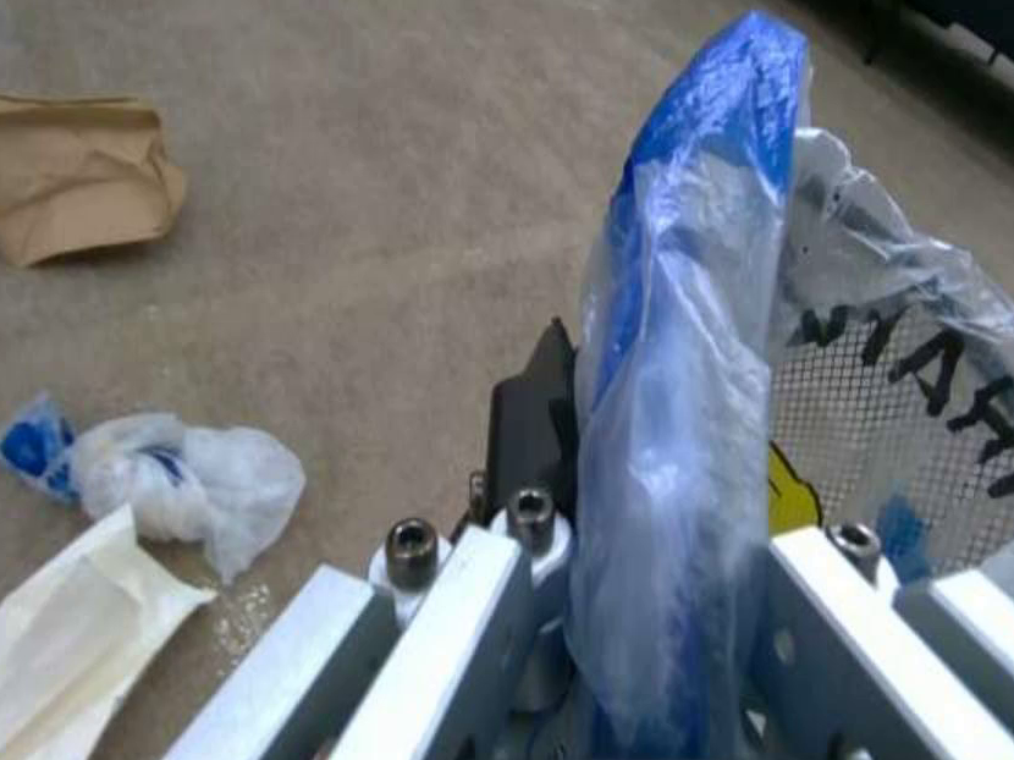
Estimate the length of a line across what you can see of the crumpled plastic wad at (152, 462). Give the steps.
True size: about 18.3 cm
Edges: (28, 403), (285, 526)
Size in pixels = sqrt((285 - 28)^2 + (526 - 403)^2) = 285 px
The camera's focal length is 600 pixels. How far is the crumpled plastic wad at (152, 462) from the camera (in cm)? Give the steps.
Distance = focal length * true size / size in pixels = 600 * 18.3 / 285 = 38.5 cm
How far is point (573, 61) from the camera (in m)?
1.148
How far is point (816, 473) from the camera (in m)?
0.207
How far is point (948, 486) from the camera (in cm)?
18.9
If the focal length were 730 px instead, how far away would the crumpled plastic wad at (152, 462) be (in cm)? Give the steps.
Distance = focal length * true size / size in pixels = 730 * 18.3 / 285 = 46.9 cm
